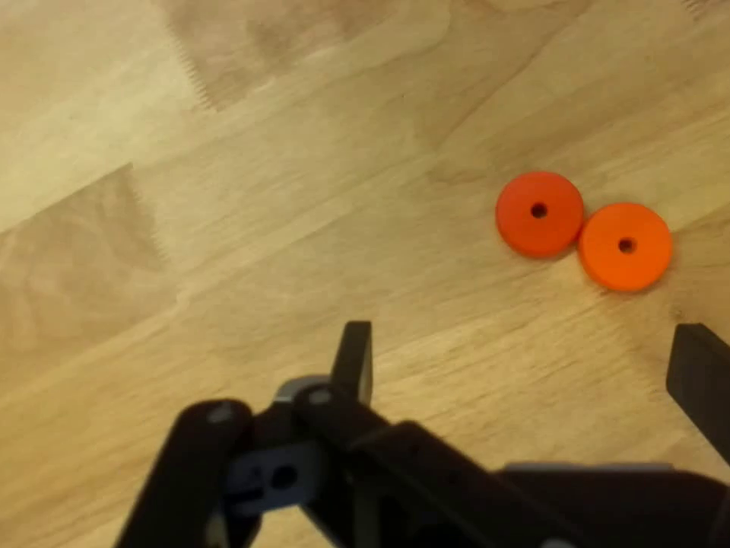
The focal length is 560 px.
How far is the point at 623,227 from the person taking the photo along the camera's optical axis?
221mm

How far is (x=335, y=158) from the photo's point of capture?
263mm

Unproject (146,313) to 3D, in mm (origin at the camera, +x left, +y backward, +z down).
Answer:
(102, -272, 18)

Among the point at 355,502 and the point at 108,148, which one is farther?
the point at 108,148

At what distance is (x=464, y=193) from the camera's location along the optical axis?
9.75 inches

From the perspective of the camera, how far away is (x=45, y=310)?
0.283 m

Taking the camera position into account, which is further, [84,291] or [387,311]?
[84,291]

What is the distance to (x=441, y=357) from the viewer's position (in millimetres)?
239

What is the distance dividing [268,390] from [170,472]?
0.160 metres

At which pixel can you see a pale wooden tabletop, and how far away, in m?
(268, 258), 0.263 m

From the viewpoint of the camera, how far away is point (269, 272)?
0.262 m

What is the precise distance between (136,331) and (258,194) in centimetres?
8.6

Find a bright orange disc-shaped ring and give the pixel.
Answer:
(625,267)

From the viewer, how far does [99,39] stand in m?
0.301

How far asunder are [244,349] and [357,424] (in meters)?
0.163

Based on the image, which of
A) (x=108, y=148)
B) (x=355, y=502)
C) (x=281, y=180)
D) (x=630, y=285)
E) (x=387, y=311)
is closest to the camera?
(x=355, y=502)

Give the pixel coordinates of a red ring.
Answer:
[540, 230]

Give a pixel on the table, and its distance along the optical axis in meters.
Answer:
(306, 267), 0.258 meters

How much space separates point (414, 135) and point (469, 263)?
65mm

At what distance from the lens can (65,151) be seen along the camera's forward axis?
294mm

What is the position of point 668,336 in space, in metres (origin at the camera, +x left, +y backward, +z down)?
(-0.125, -0.220, 0.026)
